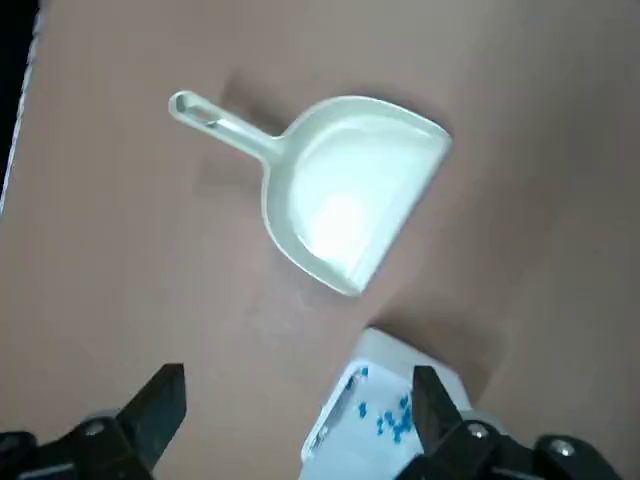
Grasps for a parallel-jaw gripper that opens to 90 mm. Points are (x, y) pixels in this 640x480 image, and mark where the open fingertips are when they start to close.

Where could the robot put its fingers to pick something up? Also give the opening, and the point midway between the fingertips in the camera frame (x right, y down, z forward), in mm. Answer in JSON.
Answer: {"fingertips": [[217, 145], [233, 106]], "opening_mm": 55, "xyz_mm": [-127, -157, 509]}

